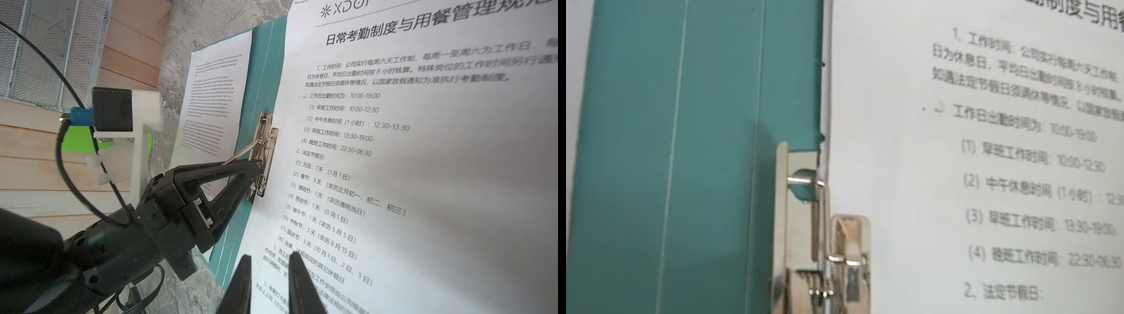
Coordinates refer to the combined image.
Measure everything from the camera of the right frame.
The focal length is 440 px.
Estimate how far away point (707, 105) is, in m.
0.11
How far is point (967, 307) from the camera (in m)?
0.12
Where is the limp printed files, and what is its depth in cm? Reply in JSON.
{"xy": [1092, 240], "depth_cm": 14.1}
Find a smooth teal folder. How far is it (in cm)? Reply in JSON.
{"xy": [717, 35], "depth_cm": 11.5}
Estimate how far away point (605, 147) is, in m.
0.10
